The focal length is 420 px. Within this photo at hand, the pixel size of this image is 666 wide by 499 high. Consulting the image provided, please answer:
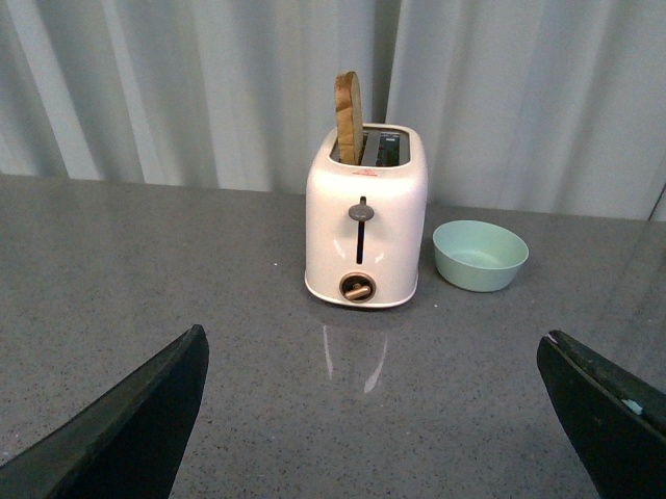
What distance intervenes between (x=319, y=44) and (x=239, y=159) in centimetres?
24.1

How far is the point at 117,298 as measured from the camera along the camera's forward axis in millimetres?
496

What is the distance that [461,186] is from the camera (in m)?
0.721

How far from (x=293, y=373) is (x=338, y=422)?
69 mm

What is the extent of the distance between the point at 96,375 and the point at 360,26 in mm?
548

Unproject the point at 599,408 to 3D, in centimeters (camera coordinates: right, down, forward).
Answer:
(5.2, 3.0, 8.0)

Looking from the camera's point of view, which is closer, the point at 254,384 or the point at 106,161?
the point at 254,384

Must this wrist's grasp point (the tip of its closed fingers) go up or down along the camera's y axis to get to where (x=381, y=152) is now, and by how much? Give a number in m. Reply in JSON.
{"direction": "up", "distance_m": 0.144}

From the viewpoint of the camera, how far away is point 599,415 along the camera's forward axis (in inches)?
3.17

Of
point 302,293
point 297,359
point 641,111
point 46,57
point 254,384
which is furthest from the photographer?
point 46,57

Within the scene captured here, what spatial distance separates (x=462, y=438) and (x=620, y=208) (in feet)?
1.898

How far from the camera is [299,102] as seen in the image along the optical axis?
678 mm

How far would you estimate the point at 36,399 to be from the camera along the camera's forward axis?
37.0cm

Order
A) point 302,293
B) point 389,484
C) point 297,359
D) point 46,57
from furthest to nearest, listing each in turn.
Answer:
point 46,57
point 302,293
point 297,359
point 389,484

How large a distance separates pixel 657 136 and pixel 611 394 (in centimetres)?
74.1

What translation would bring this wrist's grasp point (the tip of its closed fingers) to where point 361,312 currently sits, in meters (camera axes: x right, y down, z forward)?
(0.025, 0.044, 0.380)

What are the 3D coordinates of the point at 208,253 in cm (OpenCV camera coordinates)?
(-17.6, -0.3, 58.9)

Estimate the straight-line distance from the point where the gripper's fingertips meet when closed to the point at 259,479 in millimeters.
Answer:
263

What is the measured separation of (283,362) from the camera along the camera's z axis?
414mm

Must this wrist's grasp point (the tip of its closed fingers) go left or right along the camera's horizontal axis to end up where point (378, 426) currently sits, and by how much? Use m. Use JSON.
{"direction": "right", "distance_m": 0.030}

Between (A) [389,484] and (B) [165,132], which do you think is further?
(B) [165,132]

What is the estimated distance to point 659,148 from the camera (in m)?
0.641

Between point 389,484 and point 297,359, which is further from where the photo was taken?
point 297,359

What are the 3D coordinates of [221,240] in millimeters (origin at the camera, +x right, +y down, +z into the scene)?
(-166, -22, 620)

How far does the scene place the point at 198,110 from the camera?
0.712 meters

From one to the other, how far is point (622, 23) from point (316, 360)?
60.5 cm

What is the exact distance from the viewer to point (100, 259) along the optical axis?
57.0cm
